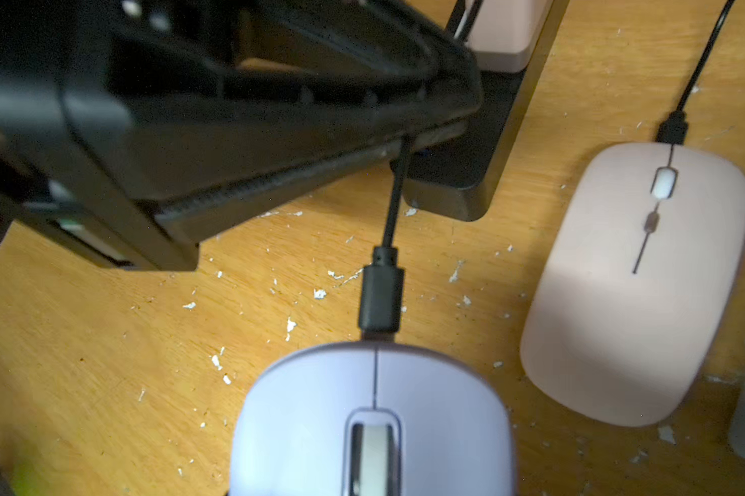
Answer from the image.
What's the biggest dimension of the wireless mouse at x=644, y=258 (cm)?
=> 10.7 centimetres or so.
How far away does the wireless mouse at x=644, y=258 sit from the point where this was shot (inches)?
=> 5.1 inches.
